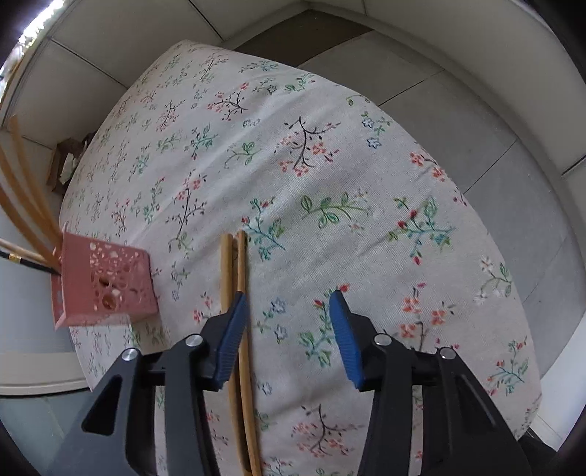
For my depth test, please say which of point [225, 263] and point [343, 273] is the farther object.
point [225, 263]
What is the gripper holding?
Nothing, it looks open and empty
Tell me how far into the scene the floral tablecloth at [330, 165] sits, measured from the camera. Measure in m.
0.143
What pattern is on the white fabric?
It has a print of small red and pink flowers with green and blue leafy sprigs.
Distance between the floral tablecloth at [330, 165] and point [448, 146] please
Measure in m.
0.445
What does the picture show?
A gripper with black and blue fingers is above a padded white floral surface, with thin wooden sticks lying on it and a pink holder containing more sticks at the left.
